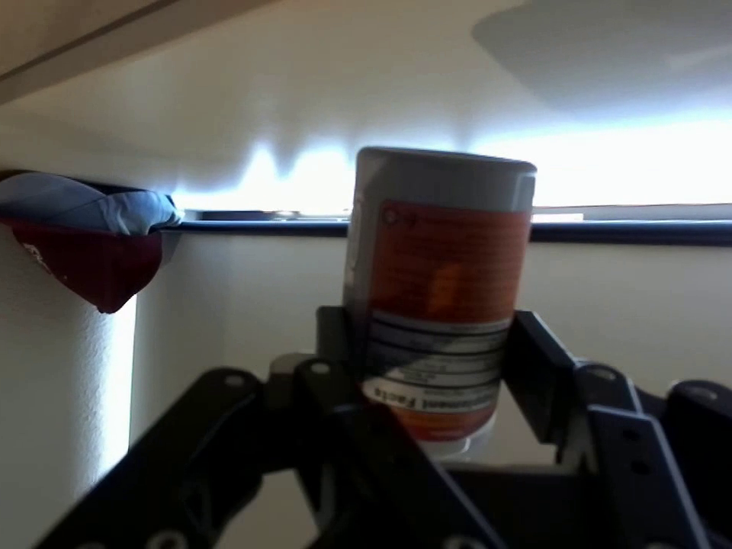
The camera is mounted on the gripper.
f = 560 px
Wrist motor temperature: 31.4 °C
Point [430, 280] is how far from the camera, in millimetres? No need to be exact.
about 145 millimetres
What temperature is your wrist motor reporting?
31.4 °C
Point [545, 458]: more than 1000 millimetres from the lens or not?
no
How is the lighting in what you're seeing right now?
A bright, overexposed strip of light glares behind the gripper, leaving the foreground rather dark.
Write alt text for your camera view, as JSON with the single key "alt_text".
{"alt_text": "A black robotic gripper holding a white bottle with an orange label, with a dark red and grey fabric item at the left"}
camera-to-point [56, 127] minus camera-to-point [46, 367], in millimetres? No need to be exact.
about -410 millimetres
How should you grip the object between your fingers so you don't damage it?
Firmly but without crushing it
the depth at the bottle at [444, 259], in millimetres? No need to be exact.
about 144 millimetres
